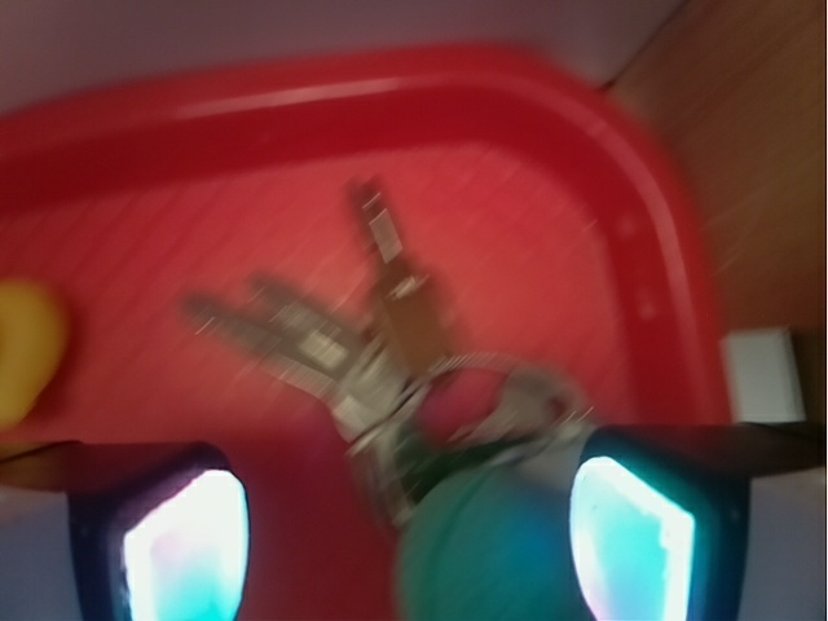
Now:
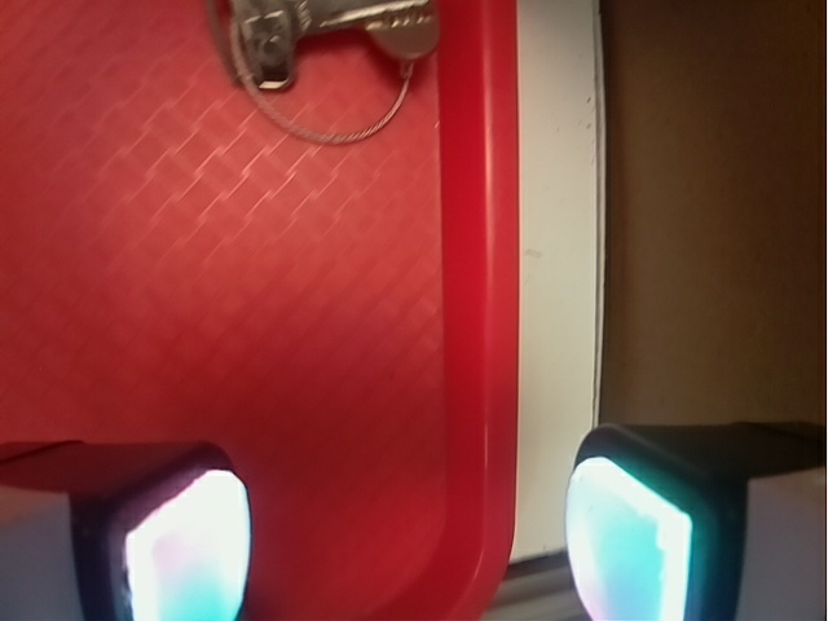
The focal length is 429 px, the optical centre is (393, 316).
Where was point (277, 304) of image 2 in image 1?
out of view
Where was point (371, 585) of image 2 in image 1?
out of view
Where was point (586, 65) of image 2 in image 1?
[790, 397]
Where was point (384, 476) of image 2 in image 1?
out of view
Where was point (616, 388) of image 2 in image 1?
out of view
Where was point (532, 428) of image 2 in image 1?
out of view
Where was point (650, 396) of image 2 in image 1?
out of view
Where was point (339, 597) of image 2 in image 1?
out of view
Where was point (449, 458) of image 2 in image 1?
out of view
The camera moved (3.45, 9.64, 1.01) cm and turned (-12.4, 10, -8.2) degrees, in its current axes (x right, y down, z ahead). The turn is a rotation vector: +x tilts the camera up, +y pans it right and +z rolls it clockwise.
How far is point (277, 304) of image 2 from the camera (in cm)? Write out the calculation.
Match in image 1: out of view, so can't triangulate
Estimated depth ~ 12.0 cm
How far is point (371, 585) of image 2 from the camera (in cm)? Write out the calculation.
Match in image 1: out of view, so can't triangulate
Estimated depth ~ 14.0 cm
